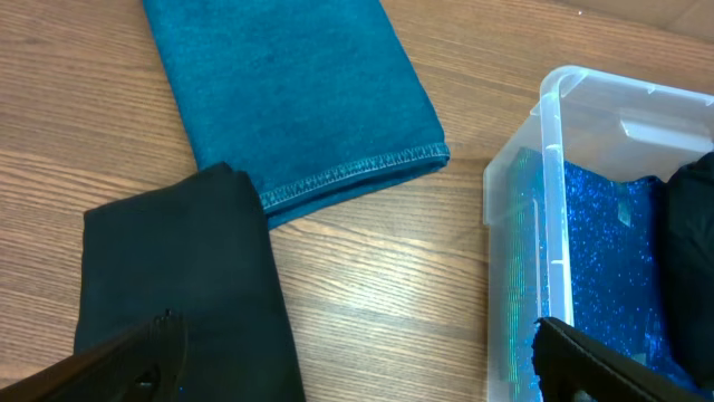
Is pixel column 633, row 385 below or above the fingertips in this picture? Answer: below
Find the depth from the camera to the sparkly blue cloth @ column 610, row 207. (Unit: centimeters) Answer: 32.3 cm
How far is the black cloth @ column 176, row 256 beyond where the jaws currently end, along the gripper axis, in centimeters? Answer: 14.6 cm
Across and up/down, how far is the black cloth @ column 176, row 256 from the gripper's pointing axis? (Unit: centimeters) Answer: left 13.1 cm, down 7.8 cm
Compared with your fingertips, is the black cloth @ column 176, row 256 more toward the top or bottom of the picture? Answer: top
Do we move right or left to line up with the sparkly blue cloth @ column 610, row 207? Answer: right
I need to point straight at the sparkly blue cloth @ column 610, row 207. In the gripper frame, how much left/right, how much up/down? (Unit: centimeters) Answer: right 22.7 cm, down 7.4 cm
